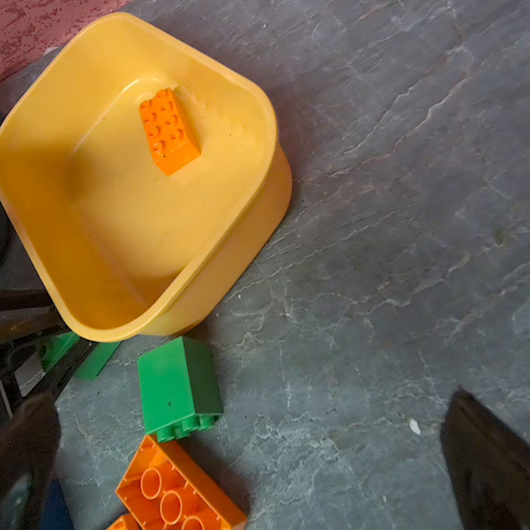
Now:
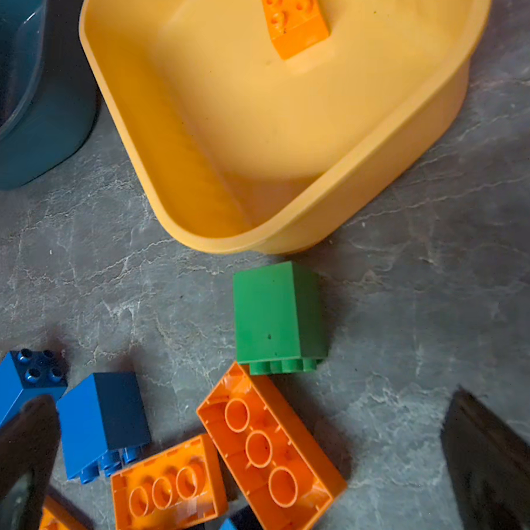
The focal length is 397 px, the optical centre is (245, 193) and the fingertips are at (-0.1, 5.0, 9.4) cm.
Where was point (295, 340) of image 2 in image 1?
[189, 400]
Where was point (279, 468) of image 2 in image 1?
[189, 518]
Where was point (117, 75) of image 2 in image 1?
[25, 203]
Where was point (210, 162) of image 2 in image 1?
[114, 266]
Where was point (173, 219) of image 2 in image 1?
[79, 319]
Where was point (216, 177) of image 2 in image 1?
[119, 278]
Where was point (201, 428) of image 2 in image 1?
[122, 510]
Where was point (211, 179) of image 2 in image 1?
[115, 280]
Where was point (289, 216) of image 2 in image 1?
[169, 296]
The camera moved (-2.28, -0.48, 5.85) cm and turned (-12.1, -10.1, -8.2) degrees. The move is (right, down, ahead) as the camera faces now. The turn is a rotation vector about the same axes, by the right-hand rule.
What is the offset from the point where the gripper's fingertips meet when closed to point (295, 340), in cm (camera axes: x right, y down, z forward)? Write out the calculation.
In image 1: (189, 400)
Lens distortion: small
With the camera's turn undone = (189, 400) rotated by (12.1, 10.1, 8.2) degrees = (240, 297)
Shift in x = 240 - 295 = -55 px
Pixels from centre = 240 - 245 = -5 px
Depth = (focal length × move right - pixels from centre × move ahead) / shift = (397 × (-2.28) - (-5) × 5.85) / (-55) = (-905.16 - (-29.25)) / (-55) = -875.91 / (-55) = 15.9 cm
Right of the camera ≈ 2.0 cm
Down from the camera ≈ 5.5 cm
From the fingertips = (right, down, depth) - fingertips = (2.0, 5.5, 15.9) - (-0.1, 5.0, 9.4) = (2.1, 0.5, 6.5) cm
Would closing now pinch that exact spot? no
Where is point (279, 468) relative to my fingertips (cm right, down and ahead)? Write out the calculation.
In image 1: (189, 518)
Lens distortion: small
With the camera's turn undone = (189, 518) rotated by (12.1, 10.1, 8.2) degrees = (228, 389)
Shift in y = 389 - 468 = -79 px
Pixels from centre = 389 - 193 = 196 px
Depth = (focal length × move down - pixels from centre × move ahead) / shift = (397 × (-0.48) - 196 × 5.85) / (-79) = (-190.56 - 1146.6) / (-79) = -1337.16 / (-79) = 16.9 cm
Right of the camera ≈ 1.5 cm
Down from the camera ≈ 11.0 cm
From the fingertips = (right, down, depth) - fingertips = (1.5, 11.0, 16.9) - (-0.1, 5.0, 9.4) = (1.6, 6.0, 7.5) cm
Would closing now pinch that exact spot? no
